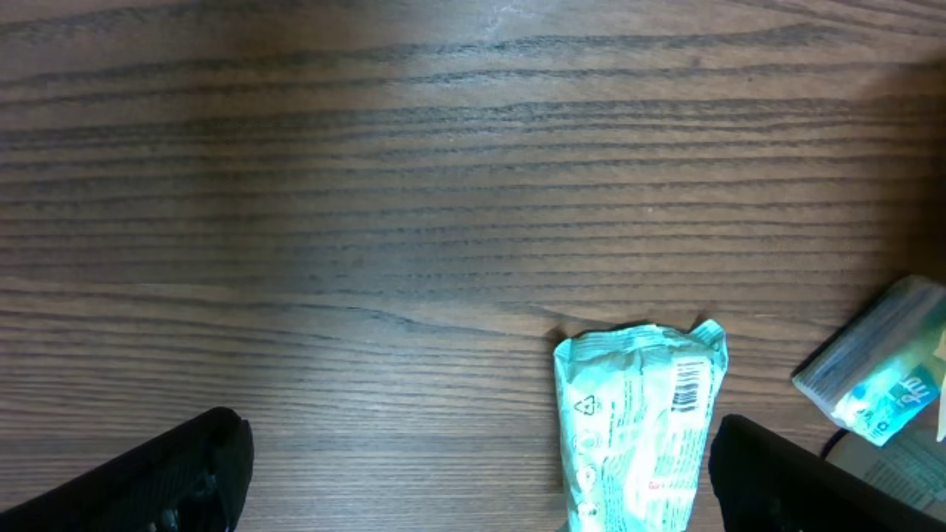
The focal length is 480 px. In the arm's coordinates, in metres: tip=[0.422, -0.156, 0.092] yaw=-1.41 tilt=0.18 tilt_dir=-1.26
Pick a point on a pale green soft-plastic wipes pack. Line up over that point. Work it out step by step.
Pale green soft-plastic wipes pack: at (639, 374)
Going straight down, the gripper lands at: (427, 250)
Offset right in the image ≈ 0.085 m
Offset up in the image ≈ -0.053 m
Image right, in the arm's axes = (cos(yaw), sin(yaw)) = (cos(-1.41), sin(-1.41)) = (0.160, -0.987)
Image up, in the arm's axes = (-sin(yaw), cos(yaw)) = (0.987, 0.160)
Move = offset right · image right + offset up · image up = 0.085 · (0.160, -0.987) + (-0.053) · (0.987, 0.160) = (-0.039, -0.092) m
New position = tip + move = (0.422, -0.156) + (-0.039, -0.092) = (0.383, -0.248) m
Length of the move = √((-0.039)² + (-0.092)²) = 0.100 m
Lined up to begin with (within 0.02 m)? 0.100 ≥ 0.02, so no
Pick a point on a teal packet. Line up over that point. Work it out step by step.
Teal packet: at (872, 379)
Going straight down, the gripper lands at: (427, 250)
Offset right in the image ≈ 0.199 m
Offset up in the image ≈ -0.066 m
Image right, in the arm's axes = (cos(yaw), sin(yaw)) = (cos(-1.41), sin(-1.41)) = (0.160, -0.987)
Image up, in the arm's axes = (-sin(yaw), cos(yaw)) = (0.987, 0.160)
Move = offset right · image right + offset up · image up = 0.199 · (0.160, -0.987) + (-0.066) · (0.987, 0.160) = (-0.033, -0.207) m
New position = tip + move = (0.422, -0.156) + (-0.033, -0.207) = (0.389, -0.363) m
Length of the move = √((-0.033)² + (-0.207)²) = 0.210 m
Lined up to begin with (within 0.02 m)? 0.210 ≥ 0.02, so no
